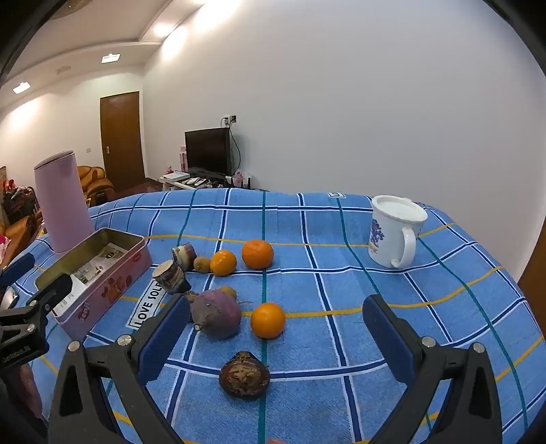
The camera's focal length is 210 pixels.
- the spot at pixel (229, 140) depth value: 1629 mm
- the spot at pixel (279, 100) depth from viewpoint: 1321 mm
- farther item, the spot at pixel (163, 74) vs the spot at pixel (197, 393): The spot at pixel (163, 74)
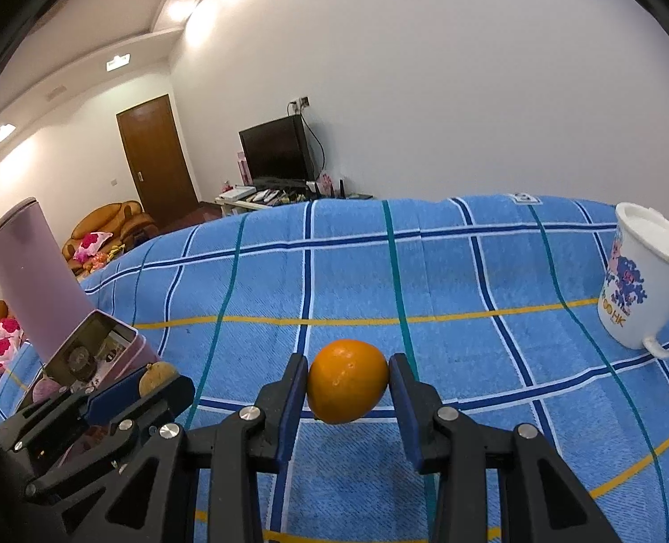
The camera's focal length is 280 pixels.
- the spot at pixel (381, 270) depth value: 233 mm
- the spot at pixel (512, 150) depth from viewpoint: 839 mm
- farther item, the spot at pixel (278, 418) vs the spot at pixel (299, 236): The spot at pixel (299, 236)
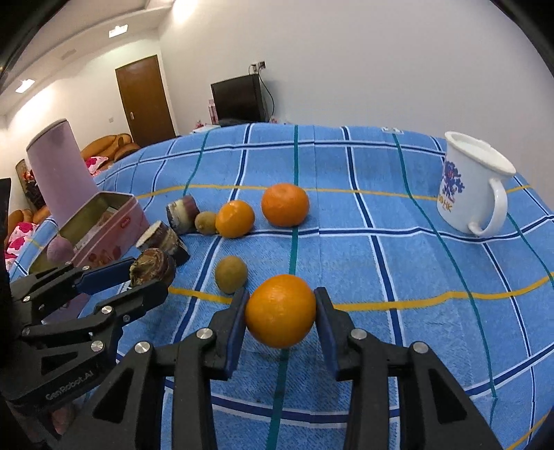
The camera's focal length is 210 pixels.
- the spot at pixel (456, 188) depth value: 163 mm
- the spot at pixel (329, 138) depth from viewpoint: 273 mm
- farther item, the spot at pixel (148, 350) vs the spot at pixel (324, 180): The spot at pixel (324, 180)
